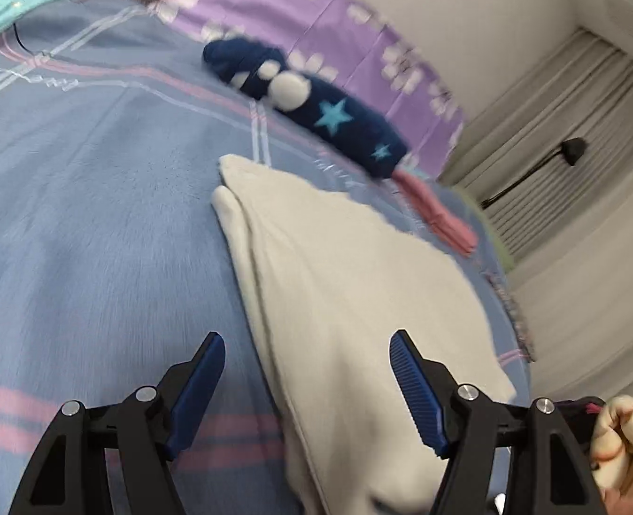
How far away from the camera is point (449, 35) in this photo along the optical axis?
1035mm

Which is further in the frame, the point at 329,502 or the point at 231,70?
the point at 231,70

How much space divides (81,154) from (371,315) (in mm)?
237

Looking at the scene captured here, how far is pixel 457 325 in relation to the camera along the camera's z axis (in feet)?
1.109

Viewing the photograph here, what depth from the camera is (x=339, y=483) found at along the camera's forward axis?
0.340ft

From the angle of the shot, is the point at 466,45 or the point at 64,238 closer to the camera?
the point at 64,238

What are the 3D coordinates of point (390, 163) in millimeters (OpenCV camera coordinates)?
(121, -152, 443)

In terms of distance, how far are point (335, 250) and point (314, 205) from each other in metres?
0.052

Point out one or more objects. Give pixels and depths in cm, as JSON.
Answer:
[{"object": "folded cream garment", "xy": [351, 284], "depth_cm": 21.8}, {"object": "navy star sock", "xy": [336, 120], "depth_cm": 40.5}]

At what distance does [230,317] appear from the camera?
0.469 ft

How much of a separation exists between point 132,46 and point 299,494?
535mm

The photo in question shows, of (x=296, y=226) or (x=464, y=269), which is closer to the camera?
(x=296, y=226)

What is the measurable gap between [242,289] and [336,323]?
0.062m

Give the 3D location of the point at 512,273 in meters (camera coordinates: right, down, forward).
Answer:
(0.982, 0.077, 1.211)

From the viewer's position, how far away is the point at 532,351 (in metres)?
0.626

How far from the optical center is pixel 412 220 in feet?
1.619

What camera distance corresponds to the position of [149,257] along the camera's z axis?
0.432 feet

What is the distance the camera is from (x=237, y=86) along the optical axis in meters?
0.379
